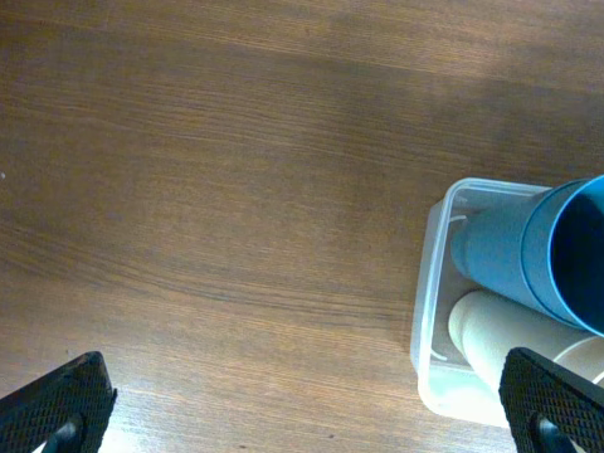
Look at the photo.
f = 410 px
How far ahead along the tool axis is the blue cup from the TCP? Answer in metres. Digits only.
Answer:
0.18
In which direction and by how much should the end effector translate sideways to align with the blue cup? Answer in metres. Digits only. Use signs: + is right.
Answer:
0.20
